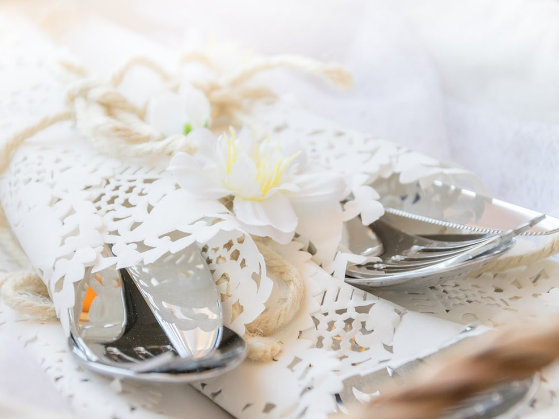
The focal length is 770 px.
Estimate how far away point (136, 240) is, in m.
0.194
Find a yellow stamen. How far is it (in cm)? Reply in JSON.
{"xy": [231, 149], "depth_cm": 21.2}
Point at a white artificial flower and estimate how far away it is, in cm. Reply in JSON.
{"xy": [267, 188], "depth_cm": 20.9}
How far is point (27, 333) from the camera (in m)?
0.193
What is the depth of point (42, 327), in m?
0.194
